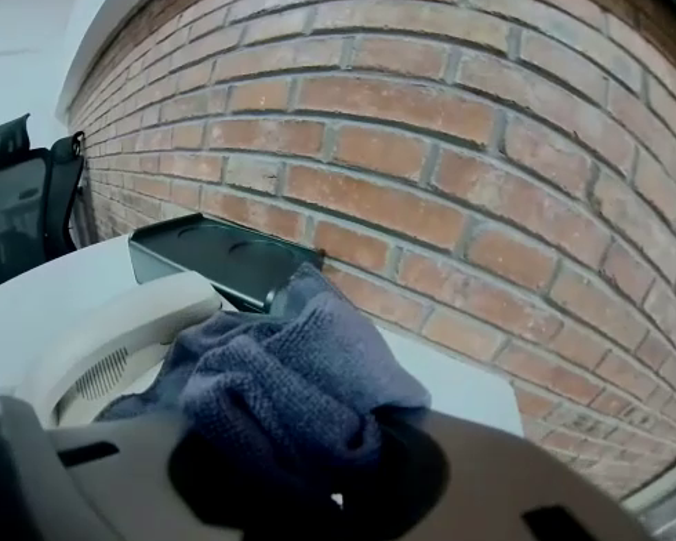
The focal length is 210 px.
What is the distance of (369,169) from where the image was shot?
23.3 centimetres

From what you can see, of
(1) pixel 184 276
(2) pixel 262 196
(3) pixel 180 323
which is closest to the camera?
(3) pixel 180 323

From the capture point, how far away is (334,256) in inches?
11.24

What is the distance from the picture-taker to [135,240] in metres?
0.206

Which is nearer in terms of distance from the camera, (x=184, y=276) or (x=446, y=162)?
(x=184, y=276)

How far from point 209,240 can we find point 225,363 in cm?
24.6

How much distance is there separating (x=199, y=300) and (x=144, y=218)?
60.1 cm

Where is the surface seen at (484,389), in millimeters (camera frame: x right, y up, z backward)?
(202, -154, -229)

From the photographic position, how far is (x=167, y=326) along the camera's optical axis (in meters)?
0.113

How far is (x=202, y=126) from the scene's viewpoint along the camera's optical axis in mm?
291

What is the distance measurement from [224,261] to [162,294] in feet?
0.338

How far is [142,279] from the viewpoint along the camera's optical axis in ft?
0.727

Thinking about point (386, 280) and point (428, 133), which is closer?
point (428, 133)

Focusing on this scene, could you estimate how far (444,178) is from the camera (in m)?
0.209

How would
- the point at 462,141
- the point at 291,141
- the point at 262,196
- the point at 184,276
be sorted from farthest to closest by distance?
1. the point at 262,196
2. the point at 291,141
3. the point at 462,141
4. the point at 184,276

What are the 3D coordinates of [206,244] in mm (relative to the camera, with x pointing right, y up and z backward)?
(-174, 36, -244)

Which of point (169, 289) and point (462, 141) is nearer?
point (169, 289)

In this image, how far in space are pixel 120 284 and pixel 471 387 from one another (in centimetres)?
52.7

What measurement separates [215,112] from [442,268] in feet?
1.378

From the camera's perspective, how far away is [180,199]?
37.0cm

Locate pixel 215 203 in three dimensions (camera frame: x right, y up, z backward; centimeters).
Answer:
(-21.9, 12.6, -33.4)

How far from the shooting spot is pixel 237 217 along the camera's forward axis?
1.069ft

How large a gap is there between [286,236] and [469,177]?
0.807ft
